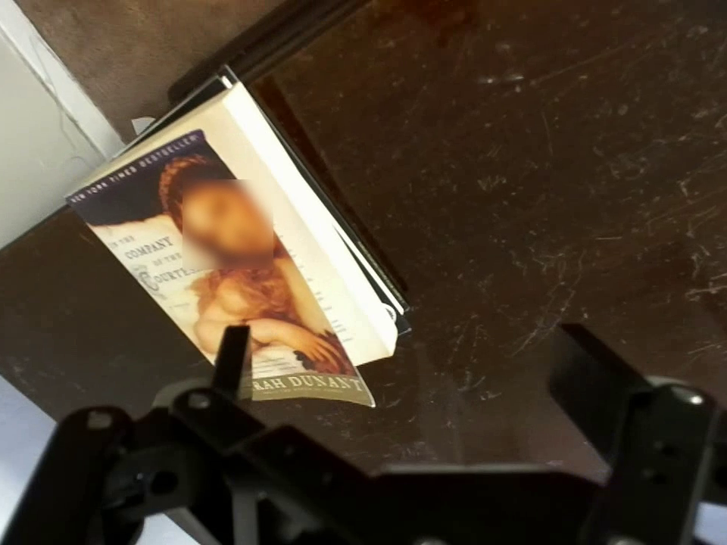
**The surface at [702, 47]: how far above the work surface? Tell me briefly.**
Measured up from the work surface, the surface at [702, 47] is at 0.0 inches.

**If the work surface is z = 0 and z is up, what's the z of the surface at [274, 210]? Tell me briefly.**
The surface at [274, 210] is 1.1 inches above the work surface.

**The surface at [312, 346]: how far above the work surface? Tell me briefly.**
Relative to the work surface, the height of the surface at [312, 346] is 1.0 inches.

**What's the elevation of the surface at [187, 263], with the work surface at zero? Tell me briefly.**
Relative to the work surface, the height of the surface at [187, 263] is 0.8 inches.

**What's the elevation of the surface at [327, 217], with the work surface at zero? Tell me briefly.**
Measured up from the work surface, the surface at [327, 217] is at 0.7 inches.

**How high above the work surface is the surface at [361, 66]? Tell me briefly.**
The surface at [361, 66] is 0.0 inches above the work surface.

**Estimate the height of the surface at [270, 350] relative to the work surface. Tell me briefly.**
Measured up from the work surface, the surface at [270, 350] is at 0.9 inches.

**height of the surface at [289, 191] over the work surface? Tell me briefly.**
Measured up from the work surface, the surface at [289, 191] is at 1.1 inches.

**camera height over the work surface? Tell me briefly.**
The camera is 13.5 inches above the work surface.

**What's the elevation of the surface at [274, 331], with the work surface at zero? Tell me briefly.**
The surface at [274, 331] is 0.9 inches above the work surface.

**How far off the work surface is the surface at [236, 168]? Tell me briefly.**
Measured up from the work surface, the surface at [236, 168] is at 1.1 inches.

